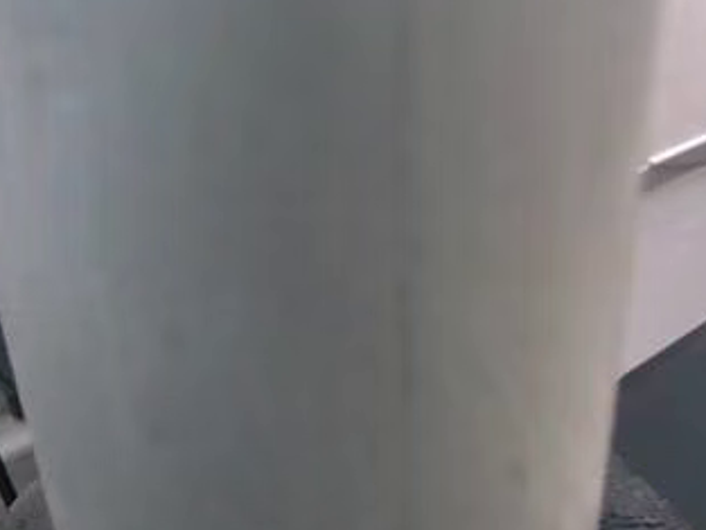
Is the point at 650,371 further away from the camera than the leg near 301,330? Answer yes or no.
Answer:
yes
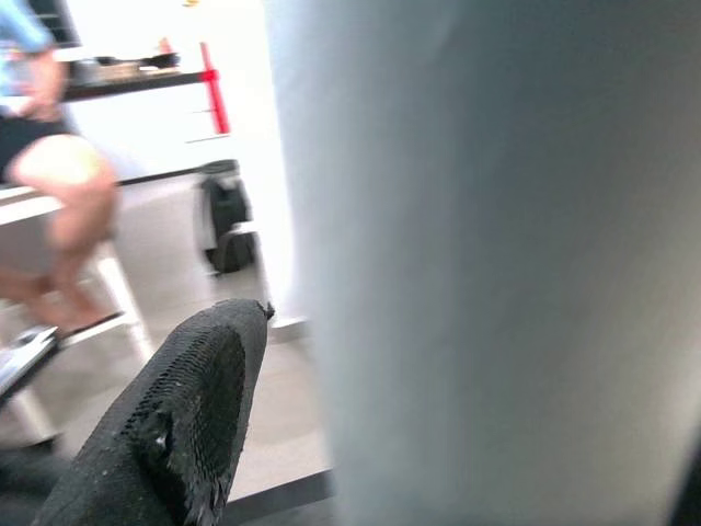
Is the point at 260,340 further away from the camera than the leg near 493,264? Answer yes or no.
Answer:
yes
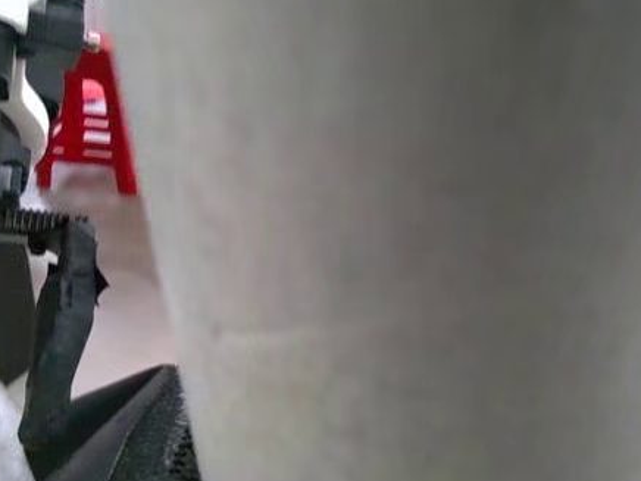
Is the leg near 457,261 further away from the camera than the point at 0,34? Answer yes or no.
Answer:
no
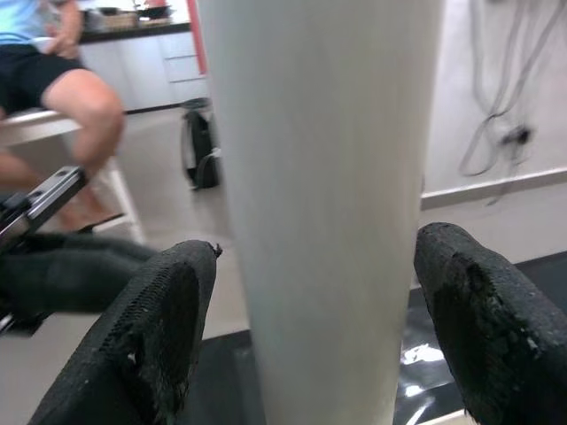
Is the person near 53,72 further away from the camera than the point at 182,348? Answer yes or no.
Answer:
yes
